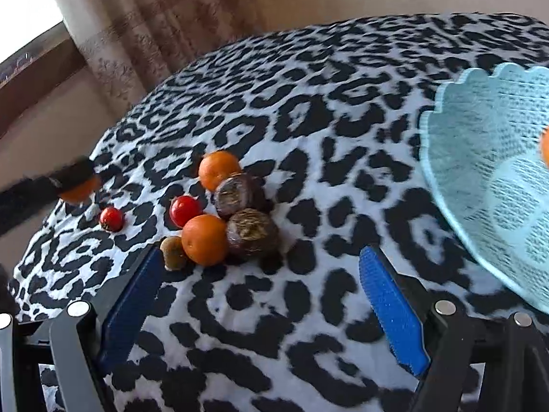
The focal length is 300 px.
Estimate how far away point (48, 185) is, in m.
0.161
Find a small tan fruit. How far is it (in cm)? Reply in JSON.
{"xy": [172, 252], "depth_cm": 22.3}
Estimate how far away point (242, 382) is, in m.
0.146
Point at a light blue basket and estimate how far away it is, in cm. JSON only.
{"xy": [504, 124], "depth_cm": 18.6}
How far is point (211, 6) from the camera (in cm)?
97.7
